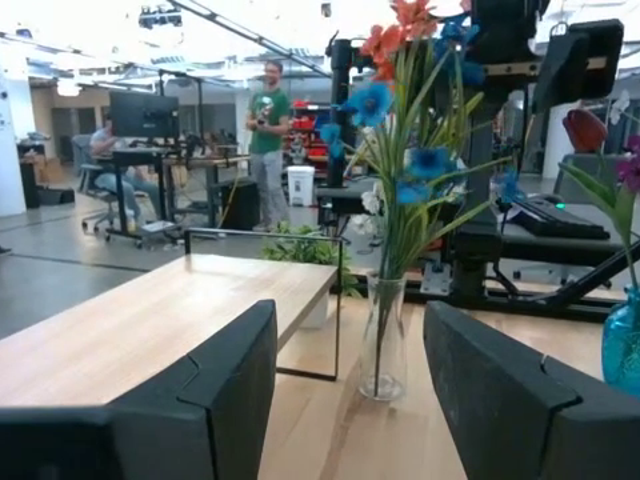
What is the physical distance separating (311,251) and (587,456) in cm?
57.1

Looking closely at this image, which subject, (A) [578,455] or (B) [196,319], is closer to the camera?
(A) [578,455]

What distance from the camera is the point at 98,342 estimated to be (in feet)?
1.024

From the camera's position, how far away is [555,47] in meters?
0.358

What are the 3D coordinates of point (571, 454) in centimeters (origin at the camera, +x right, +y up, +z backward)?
(3.2, -2.7, -5.5)

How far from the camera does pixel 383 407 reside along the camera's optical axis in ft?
1.547

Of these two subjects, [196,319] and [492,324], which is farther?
[492,324]

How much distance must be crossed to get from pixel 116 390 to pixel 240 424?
0.730 feet

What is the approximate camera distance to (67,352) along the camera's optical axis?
297 mm

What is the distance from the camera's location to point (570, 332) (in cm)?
68.3

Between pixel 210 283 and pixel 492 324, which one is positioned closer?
pixel 210 283

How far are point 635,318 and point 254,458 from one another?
0.561 meters

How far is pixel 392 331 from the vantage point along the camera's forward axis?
1.581ft

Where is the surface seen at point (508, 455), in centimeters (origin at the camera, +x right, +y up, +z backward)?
(3.0, -3.5, -6.9)

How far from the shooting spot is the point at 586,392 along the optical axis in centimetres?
6.2

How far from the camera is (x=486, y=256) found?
0.753 metres

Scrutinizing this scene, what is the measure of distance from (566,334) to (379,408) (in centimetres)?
38.5

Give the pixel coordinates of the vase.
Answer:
(383, 339)
